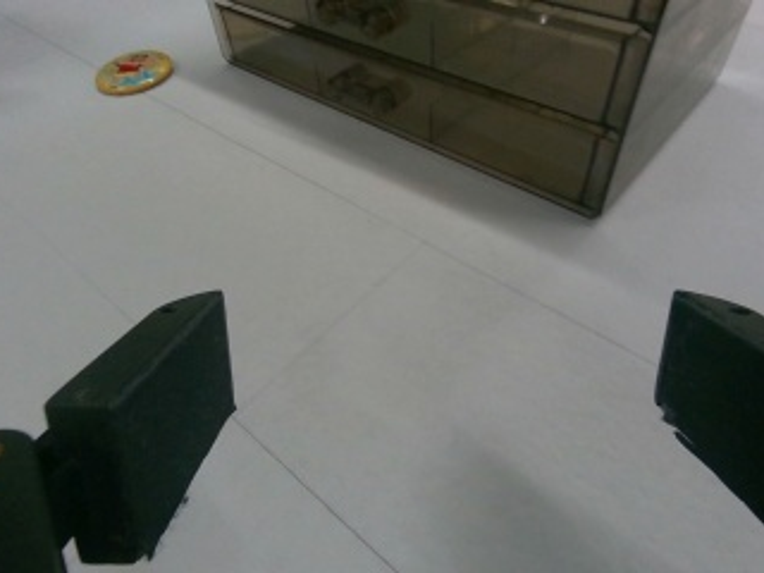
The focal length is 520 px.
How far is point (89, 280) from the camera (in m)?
0.19
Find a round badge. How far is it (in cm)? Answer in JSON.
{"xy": [137, 70], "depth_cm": 29.2}
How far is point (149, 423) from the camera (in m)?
0.07
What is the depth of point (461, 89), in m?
0.20
